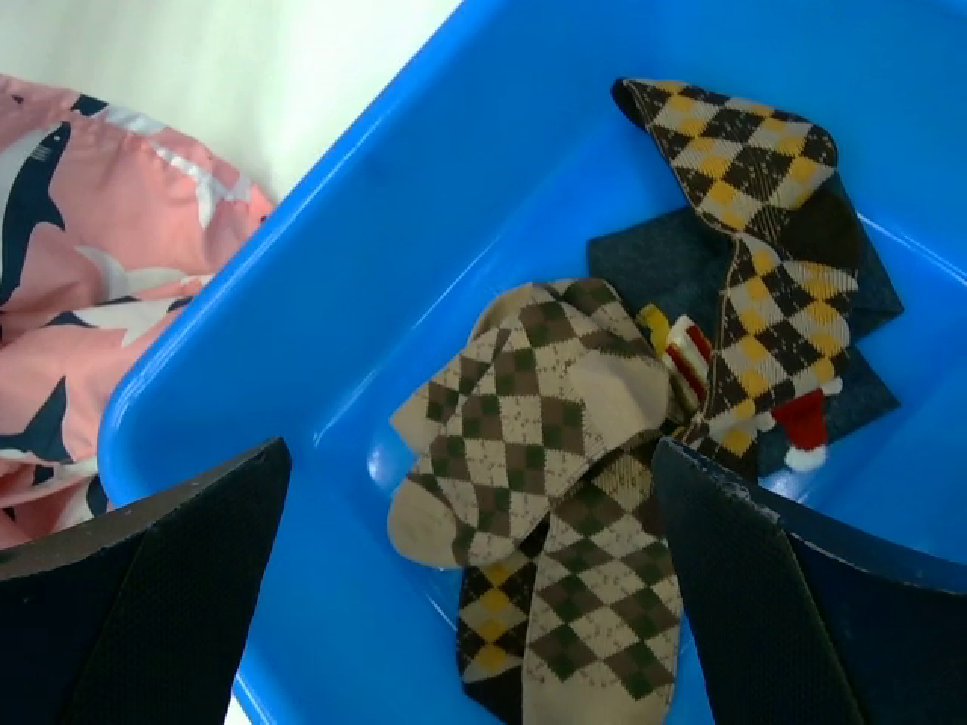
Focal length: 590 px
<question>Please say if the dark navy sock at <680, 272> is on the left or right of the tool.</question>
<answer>Right</answer>
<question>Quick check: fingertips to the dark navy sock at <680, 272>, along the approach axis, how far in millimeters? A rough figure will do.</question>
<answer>167mm</answer>
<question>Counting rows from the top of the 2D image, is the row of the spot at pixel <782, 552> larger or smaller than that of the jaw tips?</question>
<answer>Larger</answer>
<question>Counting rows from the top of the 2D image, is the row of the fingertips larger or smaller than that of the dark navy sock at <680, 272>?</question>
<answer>Larger</answer>
